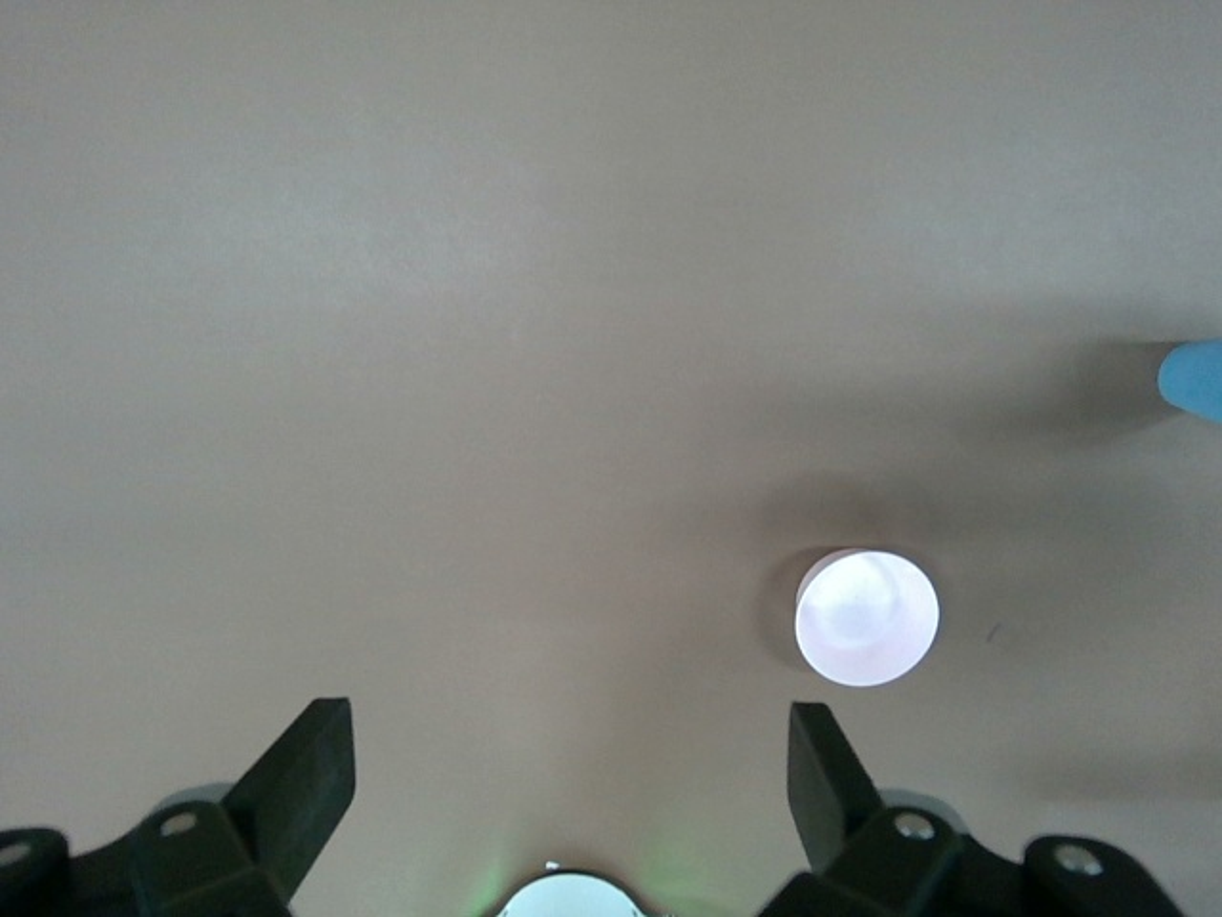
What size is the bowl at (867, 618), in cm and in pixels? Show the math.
Actual size ≈ 12.1 cm
Opposite edges: (795, 618), (940, 618)
Size in the image = 940 − 795 = 145 px
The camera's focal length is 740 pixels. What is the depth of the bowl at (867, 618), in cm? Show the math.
Depth = focal length × actual size / size in the image = 740 × 12.1 / 145 = 61.8 cm
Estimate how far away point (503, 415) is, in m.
0.61
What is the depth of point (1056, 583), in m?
0.65
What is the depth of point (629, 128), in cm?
56.6
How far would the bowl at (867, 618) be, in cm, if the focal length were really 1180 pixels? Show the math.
Depth = focal length × actual size / size in the image = 1180 × 12.1 / 145 = 98.5 cm
